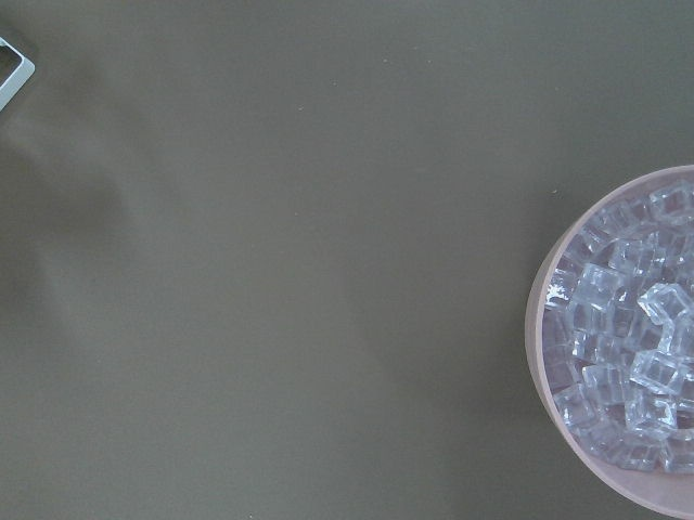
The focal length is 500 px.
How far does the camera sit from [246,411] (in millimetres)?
364

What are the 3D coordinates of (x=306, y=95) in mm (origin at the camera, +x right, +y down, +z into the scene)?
(-31, -126, 379)

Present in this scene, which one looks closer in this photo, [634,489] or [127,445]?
[634,489]

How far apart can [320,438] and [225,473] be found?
0.238ft

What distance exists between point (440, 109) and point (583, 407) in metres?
0.229

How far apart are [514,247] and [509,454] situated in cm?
15.1

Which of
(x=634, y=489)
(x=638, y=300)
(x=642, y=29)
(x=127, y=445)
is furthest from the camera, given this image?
(x=642, y=29)

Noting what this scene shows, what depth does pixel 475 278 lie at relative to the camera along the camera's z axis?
372 millimetres

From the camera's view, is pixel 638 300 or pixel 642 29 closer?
pixel 638 300

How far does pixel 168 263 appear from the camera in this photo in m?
0.370

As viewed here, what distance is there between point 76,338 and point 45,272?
2.12 inches

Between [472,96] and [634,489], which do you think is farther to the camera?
[472,96]

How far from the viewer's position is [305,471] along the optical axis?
362 millimetres

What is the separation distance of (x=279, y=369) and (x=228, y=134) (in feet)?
0.584

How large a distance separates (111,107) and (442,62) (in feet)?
0.824

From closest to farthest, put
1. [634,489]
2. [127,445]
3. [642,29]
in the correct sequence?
1. [634,489]
2. [127,445]
3. [642,29]

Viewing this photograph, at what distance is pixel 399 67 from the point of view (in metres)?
0.381

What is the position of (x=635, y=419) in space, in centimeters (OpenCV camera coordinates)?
(17.9, 9.8, 31.2)

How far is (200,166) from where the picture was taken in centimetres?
37.4

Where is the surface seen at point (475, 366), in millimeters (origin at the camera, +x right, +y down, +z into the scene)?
(94, 76, 369)

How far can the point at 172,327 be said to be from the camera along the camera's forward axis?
367mm

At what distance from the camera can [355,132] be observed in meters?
0.378

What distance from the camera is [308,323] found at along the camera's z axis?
36.9cm
